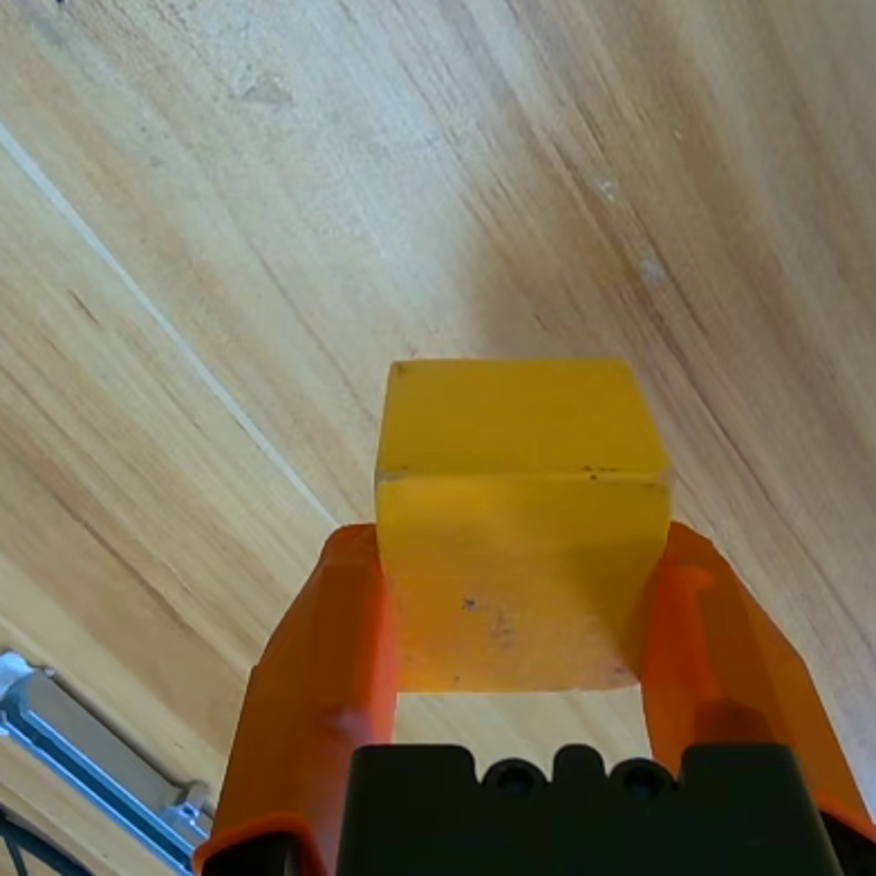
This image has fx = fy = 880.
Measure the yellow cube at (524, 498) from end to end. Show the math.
Physical span: about 5.3 cm
Edge pixels: (524, 361), (524, 691)
Span in pixels = 691 - 361 = 330 px
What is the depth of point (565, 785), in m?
0.080
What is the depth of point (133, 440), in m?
0.221
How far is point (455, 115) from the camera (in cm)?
17.2
